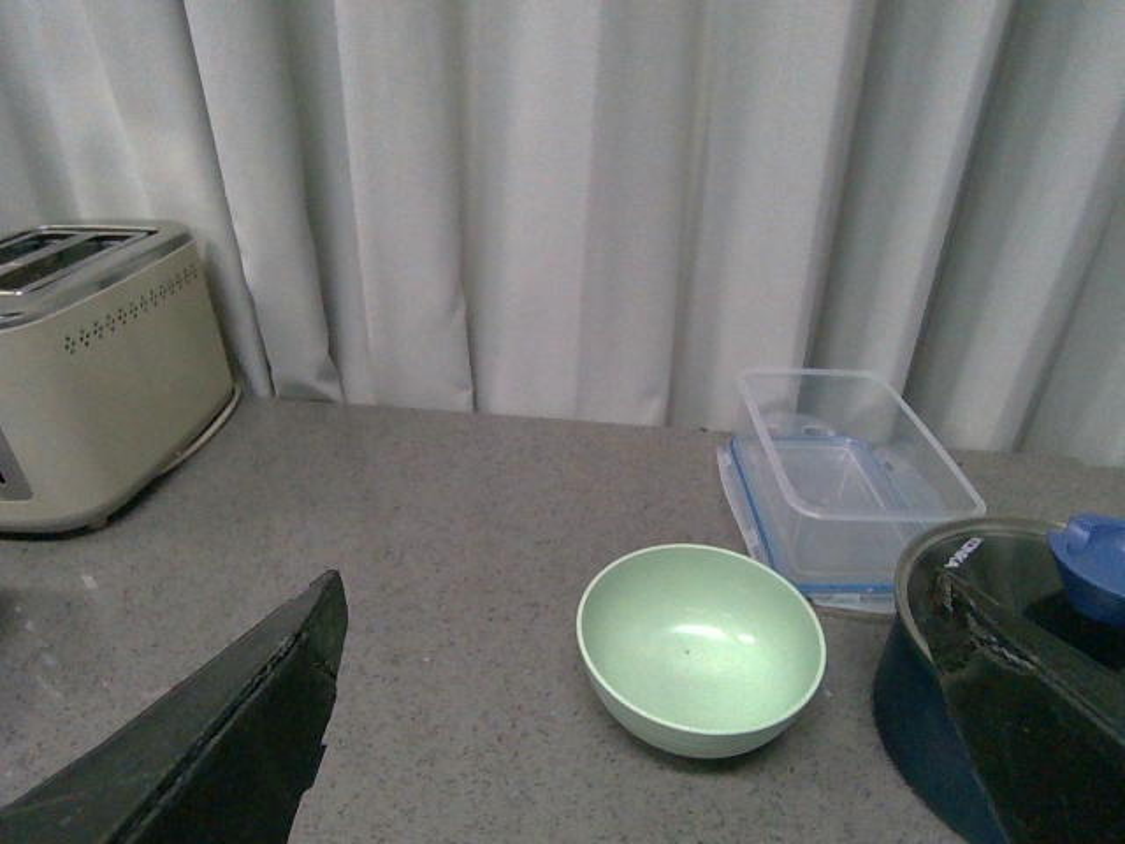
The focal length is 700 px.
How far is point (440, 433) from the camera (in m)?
0.677
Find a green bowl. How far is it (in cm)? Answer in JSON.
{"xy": [702, 646], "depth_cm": 43.5}
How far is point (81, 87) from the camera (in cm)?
58.7
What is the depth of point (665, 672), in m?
0.420
